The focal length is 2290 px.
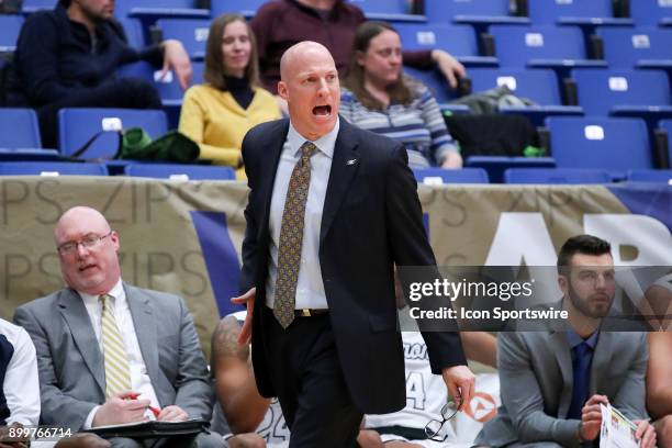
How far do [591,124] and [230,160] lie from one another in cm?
316

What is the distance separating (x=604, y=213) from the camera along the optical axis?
10883 millimetres

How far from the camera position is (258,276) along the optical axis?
642cm

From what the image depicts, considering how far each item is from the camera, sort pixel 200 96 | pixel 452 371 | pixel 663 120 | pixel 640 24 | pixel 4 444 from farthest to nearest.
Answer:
pixel 640 24
pixel 663 120
pixel 200 96
pixel 4 444
pixel 452 371

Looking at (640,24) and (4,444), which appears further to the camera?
(640,24)

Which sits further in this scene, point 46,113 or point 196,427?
point 46,113

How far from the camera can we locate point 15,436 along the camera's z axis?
292 inches

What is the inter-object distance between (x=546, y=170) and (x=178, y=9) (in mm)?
4056

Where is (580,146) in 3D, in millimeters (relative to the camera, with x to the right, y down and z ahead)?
(1513, -479, 14211)

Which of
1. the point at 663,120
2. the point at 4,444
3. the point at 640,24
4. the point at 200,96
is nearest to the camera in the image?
the point at 4,444

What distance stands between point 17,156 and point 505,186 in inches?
93.1

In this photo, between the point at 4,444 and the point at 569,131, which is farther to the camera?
the point at 569,131

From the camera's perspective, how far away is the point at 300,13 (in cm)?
1402

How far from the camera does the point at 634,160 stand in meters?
14.4

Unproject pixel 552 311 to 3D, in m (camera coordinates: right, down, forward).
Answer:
(0.87, 0.35, 9.18)

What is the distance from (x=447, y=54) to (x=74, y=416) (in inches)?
282

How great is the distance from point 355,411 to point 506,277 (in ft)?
14.1

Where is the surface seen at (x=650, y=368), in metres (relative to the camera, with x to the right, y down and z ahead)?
(1.28, 0.59, 9.36)

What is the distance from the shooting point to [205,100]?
1233 cm

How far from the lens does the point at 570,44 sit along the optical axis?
17.1 m

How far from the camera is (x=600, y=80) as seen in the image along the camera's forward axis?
15984 millimetres

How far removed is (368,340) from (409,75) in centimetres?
803

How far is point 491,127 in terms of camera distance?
44.4 feet
